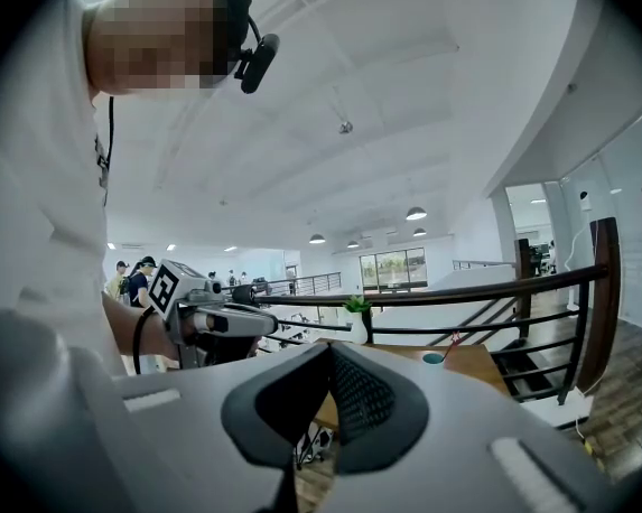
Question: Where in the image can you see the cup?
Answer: (x=431, y=358)

